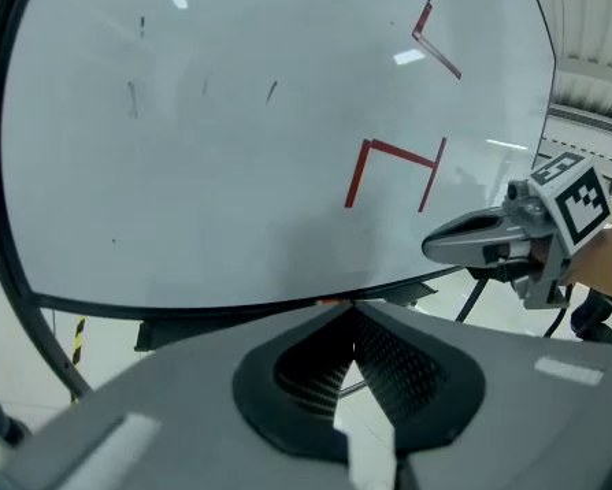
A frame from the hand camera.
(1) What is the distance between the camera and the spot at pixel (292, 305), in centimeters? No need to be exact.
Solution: Roughly 28cm from the viewpoint.
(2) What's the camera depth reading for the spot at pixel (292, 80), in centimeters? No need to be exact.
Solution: Estimated at 14cm.
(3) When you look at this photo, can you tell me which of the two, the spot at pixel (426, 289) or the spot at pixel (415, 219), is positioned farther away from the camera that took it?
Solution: The spot at pixel (426, 289), I'd say.
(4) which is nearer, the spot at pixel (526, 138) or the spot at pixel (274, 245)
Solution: That's the spot at pixel (274, 245).
